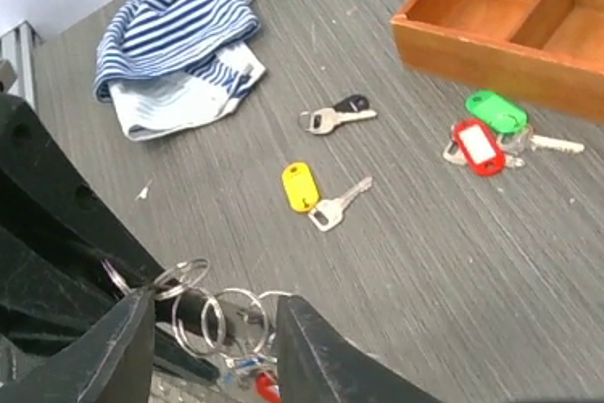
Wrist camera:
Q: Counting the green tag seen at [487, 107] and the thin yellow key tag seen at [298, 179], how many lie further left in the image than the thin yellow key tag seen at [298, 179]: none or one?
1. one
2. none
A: 2. none
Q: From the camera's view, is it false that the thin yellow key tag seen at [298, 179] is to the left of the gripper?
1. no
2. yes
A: 2. yes
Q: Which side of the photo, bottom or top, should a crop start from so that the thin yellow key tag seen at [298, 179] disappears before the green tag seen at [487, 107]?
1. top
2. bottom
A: 2. bottom
